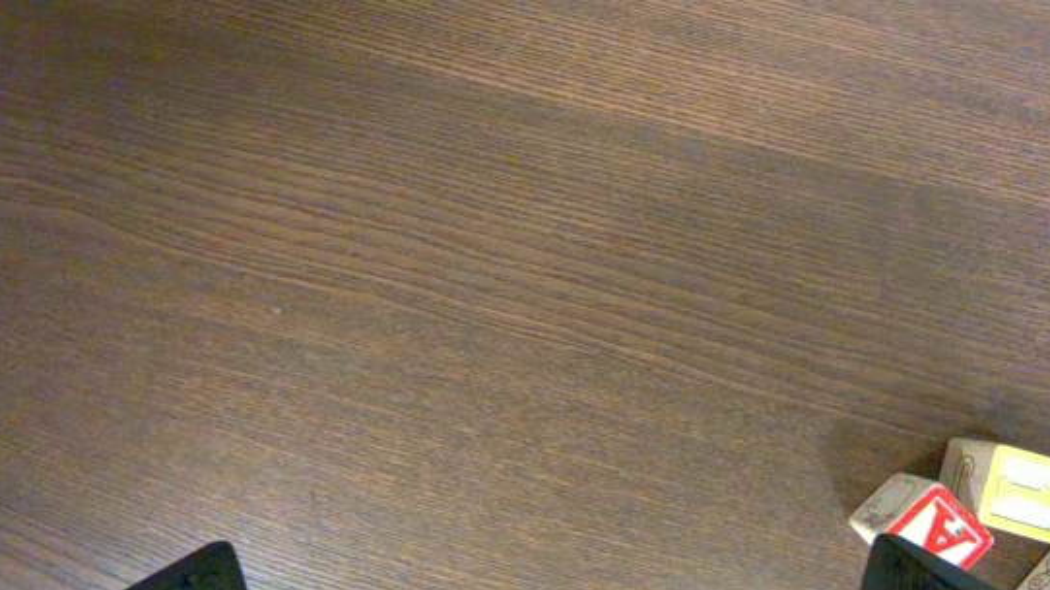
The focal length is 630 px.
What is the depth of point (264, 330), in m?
0.278
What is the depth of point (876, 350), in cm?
26.4
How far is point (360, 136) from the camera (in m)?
0.282
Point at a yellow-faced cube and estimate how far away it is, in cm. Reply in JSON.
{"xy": [1027, 491], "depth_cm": 22.7}
